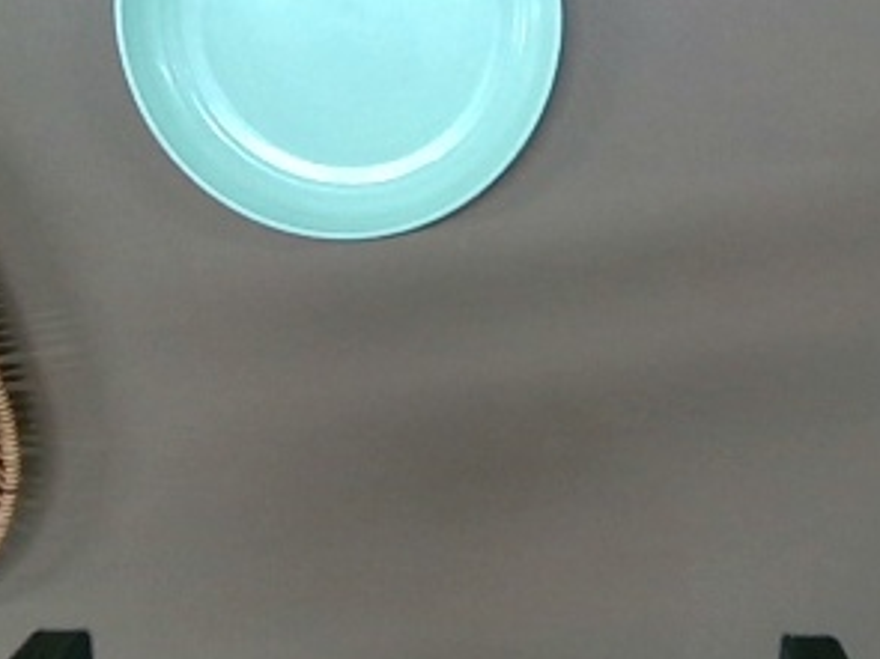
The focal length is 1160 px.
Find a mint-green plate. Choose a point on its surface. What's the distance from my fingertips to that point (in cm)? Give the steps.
Where the fingertips would meet: at (440, 658), depth ≈ 16.4 cm
Mint-green plate: at (335, 1), depth ≈ 53.2 cm
Forward = object depth - fingertip depth = 53.2 - 16.4 = 36.8 cm
Right of the fingertips ≈ -7.1 cm
Down from the fingertips ≈ -16.4 cm
Straight-line distance = √(forward² + right² + down²) = √(36.8² + (-7.1)² + (-16.4)²) = 40.9 cm
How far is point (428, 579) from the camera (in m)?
0.596
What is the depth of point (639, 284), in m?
0.563
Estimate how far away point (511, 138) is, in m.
0.534
